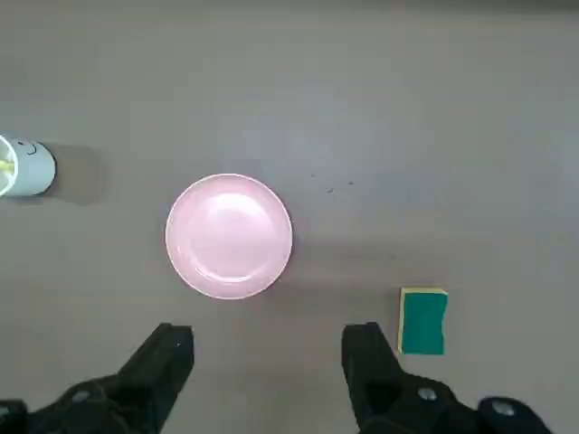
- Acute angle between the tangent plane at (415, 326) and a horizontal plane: 3°
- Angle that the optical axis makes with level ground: 85°
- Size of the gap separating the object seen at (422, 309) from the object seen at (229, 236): 18.4 cm
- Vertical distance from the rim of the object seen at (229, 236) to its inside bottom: 1.6 cm
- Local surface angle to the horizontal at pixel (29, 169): 89°
